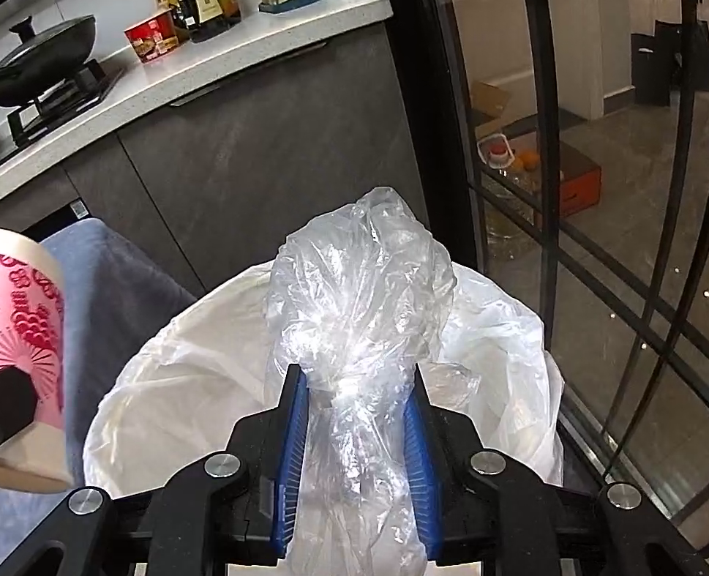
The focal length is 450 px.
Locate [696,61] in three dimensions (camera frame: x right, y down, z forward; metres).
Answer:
(0.297, -0.191, 0.272)

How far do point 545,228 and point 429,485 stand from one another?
0.664m

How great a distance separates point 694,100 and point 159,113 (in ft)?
2.456

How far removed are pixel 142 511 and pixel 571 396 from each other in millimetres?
895

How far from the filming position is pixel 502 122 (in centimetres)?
64.5

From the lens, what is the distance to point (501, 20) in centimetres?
51.1

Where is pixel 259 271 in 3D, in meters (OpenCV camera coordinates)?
(-0.064, -0.011, 0.301)

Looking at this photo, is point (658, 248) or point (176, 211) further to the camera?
point (176, 211)

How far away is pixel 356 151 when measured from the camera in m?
0.849

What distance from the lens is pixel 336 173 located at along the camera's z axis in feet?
2.832

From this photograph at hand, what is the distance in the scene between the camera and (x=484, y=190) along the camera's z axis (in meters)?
0.812

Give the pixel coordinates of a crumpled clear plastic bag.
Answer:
[362, 331]

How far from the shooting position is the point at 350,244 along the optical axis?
129 millimetres

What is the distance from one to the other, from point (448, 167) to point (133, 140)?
0.580m

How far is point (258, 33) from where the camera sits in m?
0.697

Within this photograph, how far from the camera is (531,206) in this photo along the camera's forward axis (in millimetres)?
672

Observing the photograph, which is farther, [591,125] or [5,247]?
[591,125]

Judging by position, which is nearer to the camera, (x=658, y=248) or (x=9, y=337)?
(x=9, y=337)
